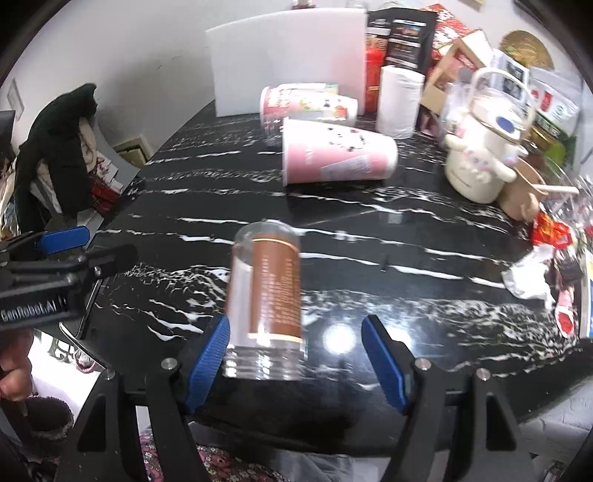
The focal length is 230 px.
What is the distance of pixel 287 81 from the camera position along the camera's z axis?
0.39 metres

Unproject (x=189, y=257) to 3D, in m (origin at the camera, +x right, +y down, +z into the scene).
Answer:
(-0.126, 0.002, 0.251)

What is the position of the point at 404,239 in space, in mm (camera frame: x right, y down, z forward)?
(124, -18, 238)

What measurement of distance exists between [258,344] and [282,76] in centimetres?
50.2

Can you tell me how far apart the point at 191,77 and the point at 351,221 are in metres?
0.77

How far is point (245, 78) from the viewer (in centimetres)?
39.2

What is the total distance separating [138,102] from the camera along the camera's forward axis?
61.6cm

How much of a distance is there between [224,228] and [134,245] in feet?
0.49

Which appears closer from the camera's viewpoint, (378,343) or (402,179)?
(378,343)

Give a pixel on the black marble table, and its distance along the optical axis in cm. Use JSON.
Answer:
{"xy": [407, 237], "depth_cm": 23.9}

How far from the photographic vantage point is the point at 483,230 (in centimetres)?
23.4

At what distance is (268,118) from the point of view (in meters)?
0.34

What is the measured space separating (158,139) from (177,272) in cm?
90.0

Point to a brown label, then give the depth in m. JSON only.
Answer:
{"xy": [268, 296], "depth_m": 0.154}

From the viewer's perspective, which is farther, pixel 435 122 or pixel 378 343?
pixel 435 122

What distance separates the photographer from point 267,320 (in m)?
0.14

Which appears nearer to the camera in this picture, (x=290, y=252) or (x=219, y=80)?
(x=290, y=252)

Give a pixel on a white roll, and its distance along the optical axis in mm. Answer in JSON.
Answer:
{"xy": [398, 100], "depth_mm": 294}

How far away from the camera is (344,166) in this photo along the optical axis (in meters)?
0.25

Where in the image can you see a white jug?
(481, 163)

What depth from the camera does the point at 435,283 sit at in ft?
0.68
